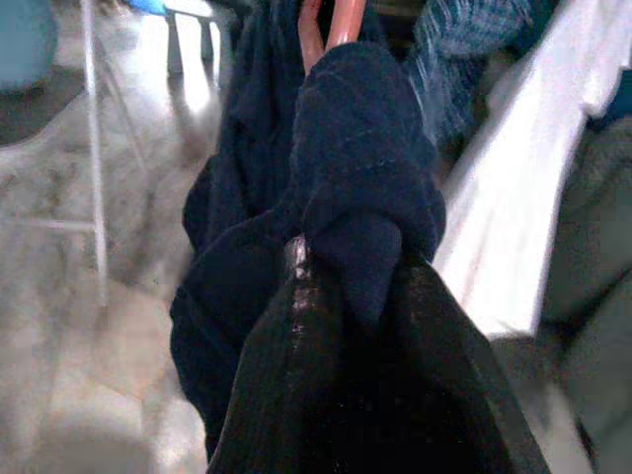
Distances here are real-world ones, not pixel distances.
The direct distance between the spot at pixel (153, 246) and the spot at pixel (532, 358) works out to 102.0 centimeters.
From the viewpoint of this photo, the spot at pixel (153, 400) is 81.4 centimeters away.
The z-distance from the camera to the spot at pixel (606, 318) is 81.6 centimeters.
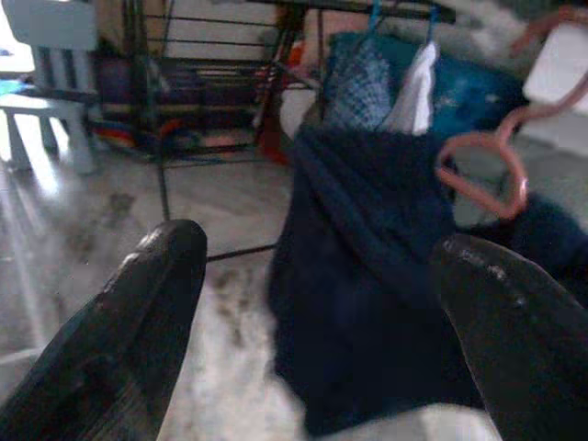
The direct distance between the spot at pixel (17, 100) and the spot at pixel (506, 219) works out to 175.2 centimeters.
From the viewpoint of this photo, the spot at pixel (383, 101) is 65.6 centimeters away.
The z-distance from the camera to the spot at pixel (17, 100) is 142.8 centimeters.
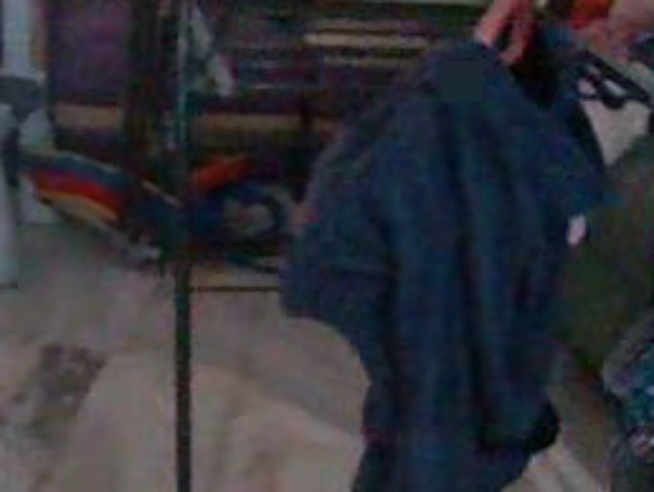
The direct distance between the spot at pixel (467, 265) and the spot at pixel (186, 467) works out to 65.5 centimeters.
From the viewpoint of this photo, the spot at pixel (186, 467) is 110.4 centimeters away.
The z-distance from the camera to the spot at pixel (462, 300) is 54.5 centimeters.
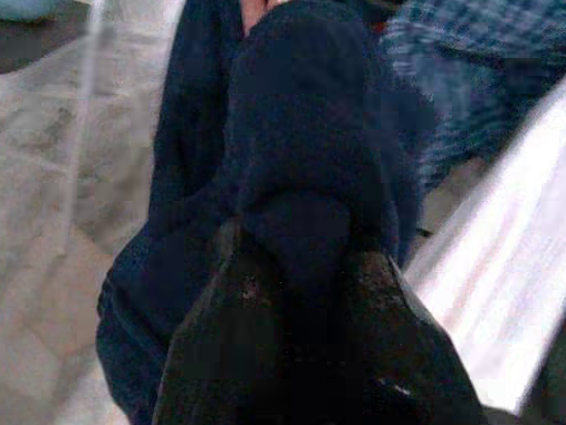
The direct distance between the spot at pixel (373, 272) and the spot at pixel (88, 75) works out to 94.0 centimeters.
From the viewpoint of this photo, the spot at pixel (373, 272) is 6.7 centimeters away.
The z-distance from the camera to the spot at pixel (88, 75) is 87.1 centimeters.
